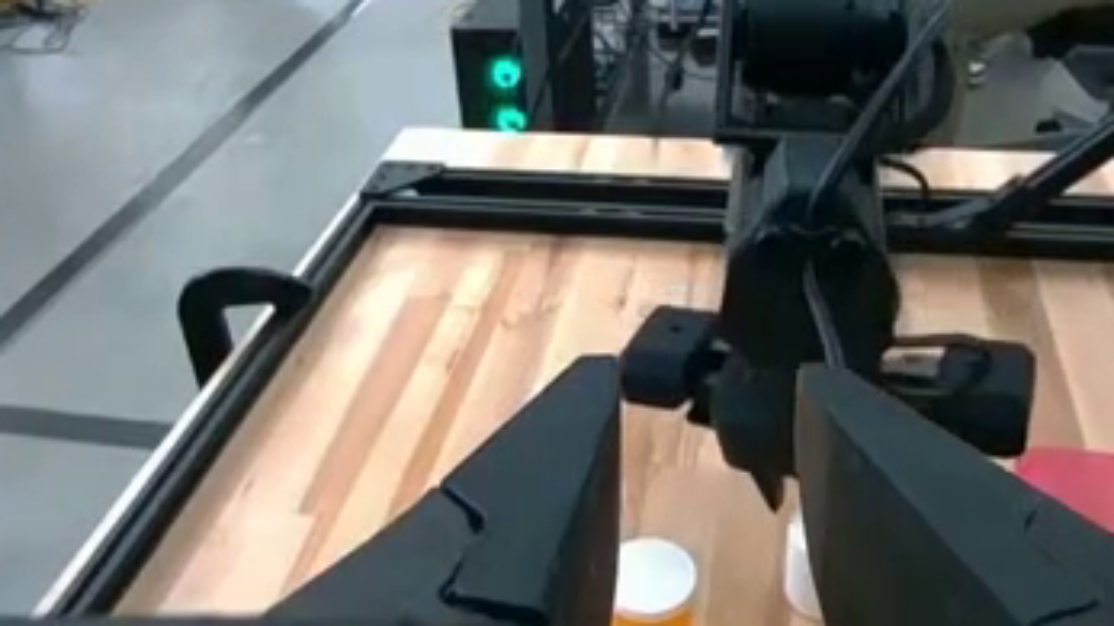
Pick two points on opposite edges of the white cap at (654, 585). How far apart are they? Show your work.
Actual size ≈ 4.0 cm
Edge pixels: (654, 540), (654, 621)
Size in the image = 621 - 540 = 81 px
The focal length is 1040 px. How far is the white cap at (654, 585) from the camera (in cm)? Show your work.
Depth = focal length × actual size / size in the image = 1040 × 4.0 / 81 = 51.4 cm
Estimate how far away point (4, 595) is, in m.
1.673
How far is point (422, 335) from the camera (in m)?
0.764
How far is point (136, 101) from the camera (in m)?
3.372
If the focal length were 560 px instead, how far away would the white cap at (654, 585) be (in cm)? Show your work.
Depth = focal length × actual size / size in the image = 560 × 4.0 / 81 = 27.7 cm
